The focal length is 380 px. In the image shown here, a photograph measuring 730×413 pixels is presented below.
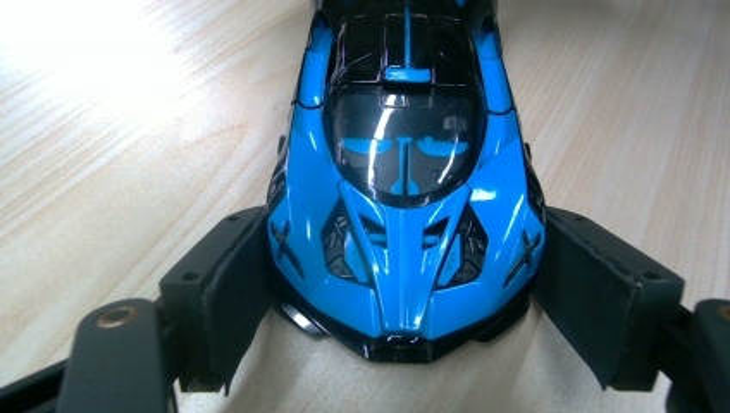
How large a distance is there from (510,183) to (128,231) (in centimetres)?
10.9

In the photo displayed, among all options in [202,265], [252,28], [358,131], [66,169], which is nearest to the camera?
[202,265]

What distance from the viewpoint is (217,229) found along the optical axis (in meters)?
0.079

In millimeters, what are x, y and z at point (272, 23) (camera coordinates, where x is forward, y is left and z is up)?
(164, 41, 81)

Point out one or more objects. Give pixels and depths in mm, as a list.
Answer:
- blue toy car [405, 214]: 81 mm

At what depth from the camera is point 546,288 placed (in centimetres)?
8.5

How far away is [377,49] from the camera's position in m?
0.094

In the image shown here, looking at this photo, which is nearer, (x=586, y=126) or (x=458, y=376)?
(x=458, y=376)

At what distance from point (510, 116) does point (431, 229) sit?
38 mm

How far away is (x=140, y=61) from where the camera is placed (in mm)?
150

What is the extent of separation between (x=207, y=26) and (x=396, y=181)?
13.1 cm

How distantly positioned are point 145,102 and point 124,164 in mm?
29

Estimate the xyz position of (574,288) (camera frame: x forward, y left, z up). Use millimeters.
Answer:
(75, -42, -16)

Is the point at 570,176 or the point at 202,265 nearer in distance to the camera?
the point at 202,265

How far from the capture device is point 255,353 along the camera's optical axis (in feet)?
0.314

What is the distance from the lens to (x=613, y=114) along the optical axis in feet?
0.459

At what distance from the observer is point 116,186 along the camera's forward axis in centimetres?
12.0

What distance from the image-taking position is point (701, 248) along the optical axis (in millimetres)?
112
